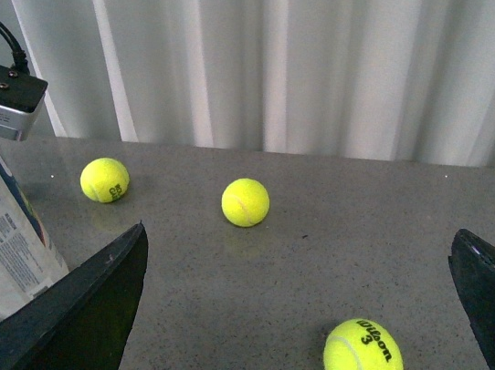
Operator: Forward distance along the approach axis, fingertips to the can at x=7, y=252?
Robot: 151 millimetres
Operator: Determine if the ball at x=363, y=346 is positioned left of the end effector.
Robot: No
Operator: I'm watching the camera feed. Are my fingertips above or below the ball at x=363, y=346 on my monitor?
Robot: Above
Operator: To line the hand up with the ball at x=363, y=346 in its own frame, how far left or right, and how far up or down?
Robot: 77 millimetres right, then 227 millimetres down
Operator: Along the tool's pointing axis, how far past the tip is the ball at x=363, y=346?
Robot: 110 millimetres
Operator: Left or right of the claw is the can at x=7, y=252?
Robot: Left
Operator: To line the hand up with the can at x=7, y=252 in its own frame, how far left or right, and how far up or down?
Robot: 230 millimetres left, then 160 millimetres down
